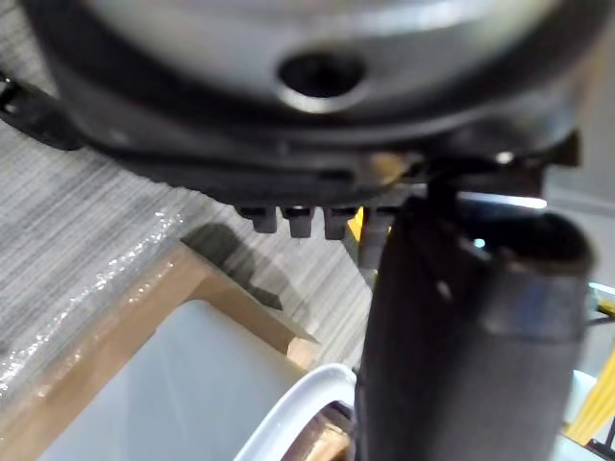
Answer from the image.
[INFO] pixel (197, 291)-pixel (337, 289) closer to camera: pixel (197, 291)
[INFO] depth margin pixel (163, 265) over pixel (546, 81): 53.4 centimetres
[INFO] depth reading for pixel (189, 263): 54.1 centimetres
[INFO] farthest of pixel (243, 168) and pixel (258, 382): pixel (258, 382)
